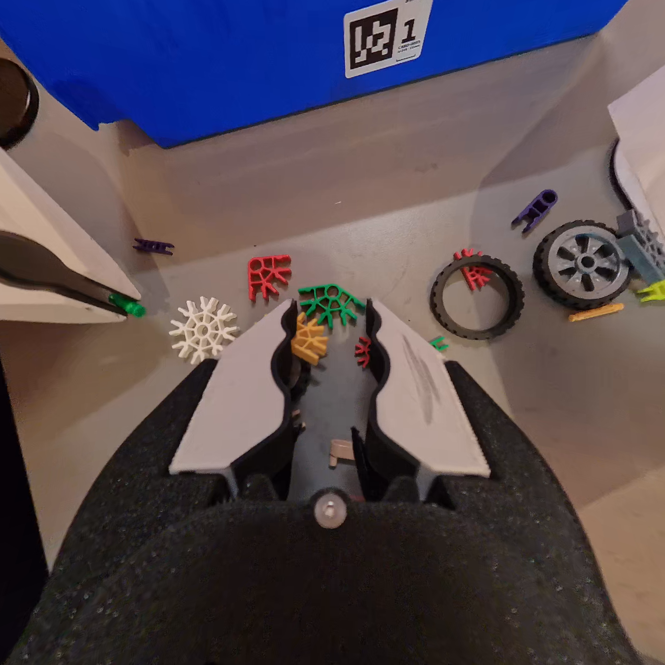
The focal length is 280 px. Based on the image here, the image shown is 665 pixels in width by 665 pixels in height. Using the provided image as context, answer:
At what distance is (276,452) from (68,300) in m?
0.109

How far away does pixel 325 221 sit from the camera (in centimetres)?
16.2

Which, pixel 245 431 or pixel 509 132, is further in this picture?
pixel 509 132

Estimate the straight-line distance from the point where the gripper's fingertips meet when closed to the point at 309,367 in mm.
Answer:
36

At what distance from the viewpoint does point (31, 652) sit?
39mm

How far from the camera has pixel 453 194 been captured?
15.8 cm

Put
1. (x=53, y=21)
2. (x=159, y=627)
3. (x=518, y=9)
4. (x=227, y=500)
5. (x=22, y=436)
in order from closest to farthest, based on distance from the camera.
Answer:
(x=159, y=627) < (x=227, y=500) < (x=53, y=21) < (x=518, y=9) < (x=22, y=436)

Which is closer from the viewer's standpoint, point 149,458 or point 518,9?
point 149,458

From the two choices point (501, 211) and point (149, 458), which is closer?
point (149, 458)

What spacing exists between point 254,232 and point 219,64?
0.074 m

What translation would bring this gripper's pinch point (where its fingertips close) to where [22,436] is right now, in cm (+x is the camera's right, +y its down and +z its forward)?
(-17.9, 7.4, 0.8)

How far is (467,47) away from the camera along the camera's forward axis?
0.150 meters

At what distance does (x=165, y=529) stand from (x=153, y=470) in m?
0.014

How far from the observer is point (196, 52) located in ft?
0.396

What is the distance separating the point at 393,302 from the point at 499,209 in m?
0.078

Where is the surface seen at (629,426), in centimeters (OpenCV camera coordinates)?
(14.9, 4.7, 14.0)

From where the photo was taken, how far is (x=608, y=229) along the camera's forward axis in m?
0.143

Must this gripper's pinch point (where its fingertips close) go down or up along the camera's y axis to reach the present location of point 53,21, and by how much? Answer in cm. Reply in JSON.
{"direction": "up", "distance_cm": 9.5}

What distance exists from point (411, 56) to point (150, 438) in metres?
0.207

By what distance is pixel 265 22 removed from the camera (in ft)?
0.381

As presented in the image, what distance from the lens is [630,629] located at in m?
0.132

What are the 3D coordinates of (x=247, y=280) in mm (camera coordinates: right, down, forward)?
(-49, -30, 161)

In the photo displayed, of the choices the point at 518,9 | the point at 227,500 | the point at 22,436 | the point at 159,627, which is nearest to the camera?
the point at 159,627

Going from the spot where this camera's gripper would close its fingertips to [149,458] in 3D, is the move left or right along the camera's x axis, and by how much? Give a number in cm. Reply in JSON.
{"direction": "left", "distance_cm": 4.2}

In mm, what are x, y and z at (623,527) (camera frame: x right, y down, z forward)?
(142, 95, 136)

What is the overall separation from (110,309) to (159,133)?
10.7 centimetres

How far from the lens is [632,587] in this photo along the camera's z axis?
0.133 m
